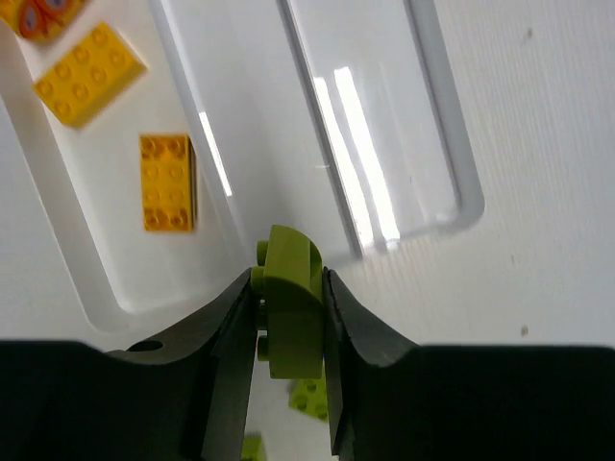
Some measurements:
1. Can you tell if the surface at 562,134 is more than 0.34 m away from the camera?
Nope
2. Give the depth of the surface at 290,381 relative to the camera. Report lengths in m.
~0.284 m
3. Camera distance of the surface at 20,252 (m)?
~0.273 m
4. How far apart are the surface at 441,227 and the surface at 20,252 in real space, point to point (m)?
~0.305 m
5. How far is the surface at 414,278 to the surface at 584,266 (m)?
~0.122 m
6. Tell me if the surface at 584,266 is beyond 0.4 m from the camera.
Nope
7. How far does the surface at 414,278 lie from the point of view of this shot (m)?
~0.270 m
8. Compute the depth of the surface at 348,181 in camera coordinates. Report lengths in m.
~0.259 m
